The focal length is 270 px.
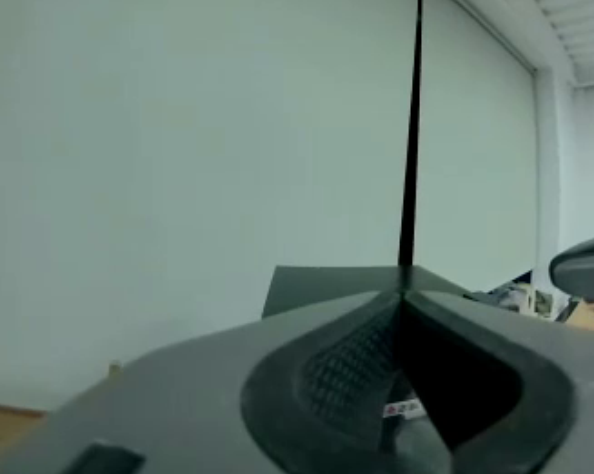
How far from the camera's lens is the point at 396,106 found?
3.558 feet

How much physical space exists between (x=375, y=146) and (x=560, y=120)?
90.95 inches

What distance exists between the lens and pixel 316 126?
3.126 feet

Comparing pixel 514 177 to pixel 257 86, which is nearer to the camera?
pixel 257 86

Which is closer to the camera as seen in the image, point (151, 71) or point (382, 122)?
point (151, 71)

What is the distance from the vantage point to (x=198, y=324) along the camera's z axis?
91.1cm

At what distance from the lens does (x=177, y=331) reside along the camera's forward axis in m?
0.887

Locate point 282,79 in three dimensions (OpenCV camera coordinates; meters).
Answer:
(-0.078, -0.529, 0.864)

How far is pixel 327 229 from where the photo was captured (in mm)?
1048

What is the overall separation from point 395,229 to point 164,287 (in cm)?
90.2

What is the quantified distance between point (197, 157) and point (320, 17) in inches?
27.77

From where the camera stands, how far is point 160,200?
0.804 meters

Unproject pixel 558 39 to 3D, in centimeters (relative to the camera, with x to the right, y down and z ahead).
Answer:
(245.9, -184.9, 135.7)

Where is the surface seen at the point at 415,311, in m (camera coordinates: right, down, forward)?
(0.040, 0.029, 0.095)

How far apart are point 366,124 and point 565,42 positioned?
107.66 inches

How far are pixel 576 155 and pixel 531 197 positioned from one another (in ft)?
4.256

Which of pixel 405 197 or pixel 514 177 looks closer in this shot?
pixel 405 197

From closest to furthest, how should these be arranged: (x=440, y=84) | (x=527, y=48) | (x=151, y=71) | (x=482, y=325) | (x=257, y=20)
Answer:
(x=482, y=325)
(x=151, y=71)
(x=257, y=20)
(x=440, y=84)
(x=527, y=48)

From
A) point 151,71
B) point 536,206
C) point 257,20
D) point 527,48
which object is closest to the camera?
point 151,71

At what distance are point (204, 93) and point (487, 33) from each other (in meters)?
2.010

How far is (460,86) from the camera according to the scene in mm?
1220

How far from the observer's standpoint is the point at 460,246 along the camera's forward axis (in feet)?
4.531

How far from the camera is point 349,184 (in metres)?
1.053
